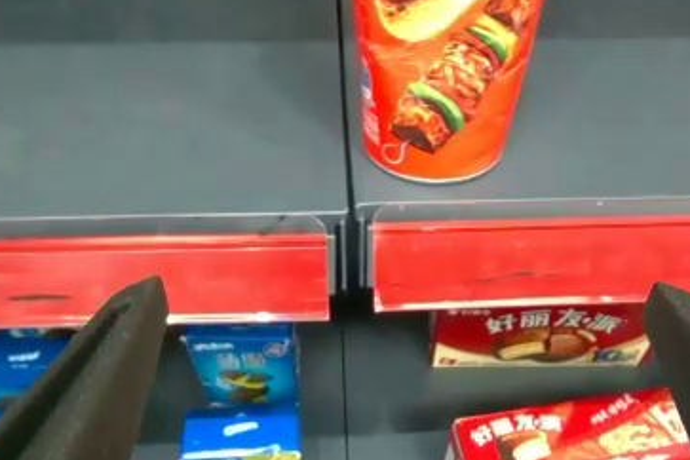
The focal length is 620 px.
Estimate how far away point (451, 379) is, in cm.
66.5
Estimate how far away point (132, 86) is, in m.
0.32
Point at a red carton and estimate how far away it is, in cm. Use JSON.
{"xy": [535, 459], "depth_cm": 51.4}
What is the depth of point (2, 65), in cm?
32.9
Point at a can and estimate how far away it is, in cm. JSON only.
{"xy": [447, 27], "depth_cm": 22.0}
